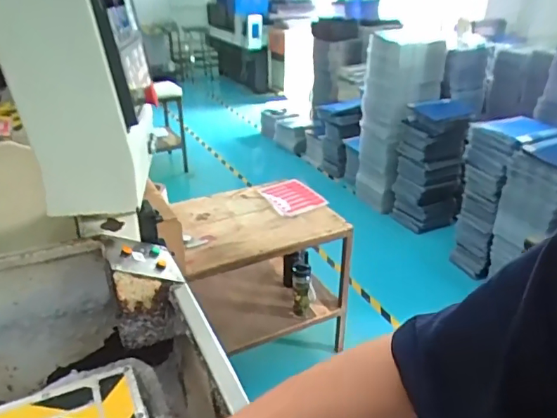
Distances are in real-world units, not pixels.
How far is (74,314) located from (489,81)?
7.700 feet

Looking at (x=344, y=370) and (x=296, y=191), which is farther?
(x=296, y=191)

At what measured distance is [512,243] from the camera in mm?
2071

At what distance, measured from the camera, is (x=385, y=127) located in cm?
281.0

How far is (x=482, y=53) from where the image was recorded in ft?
7.986

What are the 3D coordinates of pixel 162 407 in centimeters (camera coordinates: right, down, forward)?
(-17.7, 30.2, 74.4)

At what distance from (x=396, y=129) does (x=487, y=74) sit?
0.540 m

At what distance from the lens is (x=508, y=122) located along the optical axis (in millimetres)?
2131

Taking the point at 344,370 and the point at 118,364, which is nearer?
the point at 344,370

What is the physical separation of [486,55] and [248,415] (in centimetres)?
248.2

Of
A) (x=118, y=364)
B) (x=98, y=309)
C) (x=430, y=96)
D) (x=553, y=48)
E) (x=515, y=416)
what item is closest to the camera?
(x=515, y=416)

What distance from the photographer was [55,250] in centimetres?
87.9

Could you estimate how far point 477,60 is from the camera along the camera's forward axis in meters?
2.427

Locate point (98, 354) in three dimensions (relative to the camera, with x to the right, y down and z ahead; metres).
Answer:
(-0.377, 0.304, 1.020)

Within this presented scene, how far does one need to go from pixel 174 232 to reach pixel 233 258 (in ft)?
0.837

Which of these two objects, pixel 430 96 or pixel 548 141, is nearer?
pixel 548 141

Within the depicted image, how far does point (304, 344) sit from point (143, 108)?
1441 millimetres

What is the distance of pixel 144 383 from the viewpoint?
777 mm

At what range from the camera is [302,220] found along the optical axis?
1.882 meters

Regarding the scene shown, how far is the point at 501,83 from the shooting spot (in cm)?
209.6

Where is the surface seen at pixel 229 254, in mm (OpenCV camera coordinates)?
(-171, 158, 1703)

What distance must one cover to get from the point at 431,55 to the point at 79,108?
1992 millimetres

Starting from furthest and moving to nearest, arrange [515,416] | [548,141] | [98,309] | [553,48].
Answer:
1. [553,48]
2. [548,141]
3. [98,309]
4. [515,416]
